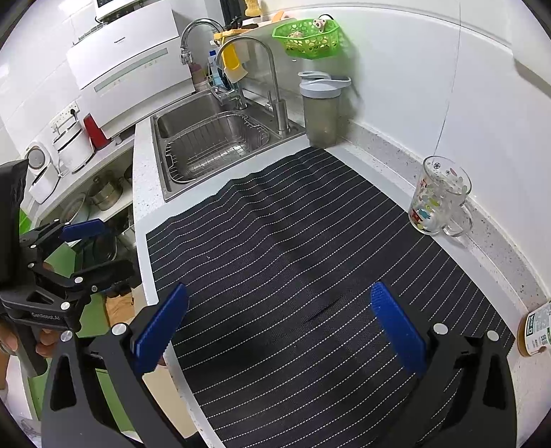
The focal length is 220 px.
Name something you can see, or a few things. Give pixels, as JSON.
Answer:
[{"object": "labelled bottle", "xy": [538, 329]}]

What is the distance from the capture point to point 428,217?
0.277m

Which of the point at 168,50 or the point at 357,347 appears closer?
the point at 357,347

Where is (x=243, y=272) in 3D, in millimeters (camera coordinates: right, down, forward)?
(-48, 74, 325)

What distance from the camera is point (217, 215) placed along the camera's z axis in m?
0.403

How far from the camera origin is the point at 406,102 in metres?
0.296

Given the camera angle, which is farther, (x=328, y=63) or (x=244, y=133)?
(x=244, y=133)

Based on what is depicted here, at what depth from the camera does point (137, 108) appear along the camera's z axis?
0.827 meters

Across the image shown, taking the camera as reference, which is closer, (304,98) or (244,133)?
(304,98)

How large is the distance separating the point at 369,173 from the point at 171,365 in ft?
1.615

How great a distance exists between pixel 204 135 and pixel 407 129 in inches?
25.51

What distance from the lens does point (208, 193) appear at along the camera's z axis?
0.445m

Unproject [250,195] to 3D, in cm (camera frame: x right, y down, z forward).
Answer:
(-4.7, -5.4, 41.2)

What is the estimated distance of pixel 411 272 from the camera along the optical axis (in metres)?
0.280

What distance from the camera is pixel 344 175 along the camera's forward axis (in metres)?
0.417

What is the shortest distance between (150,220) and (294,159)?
1.134ft

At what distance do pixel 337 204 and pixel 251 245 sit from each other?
16.6cm

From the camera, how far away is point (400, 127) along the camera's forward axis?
34.3 cm
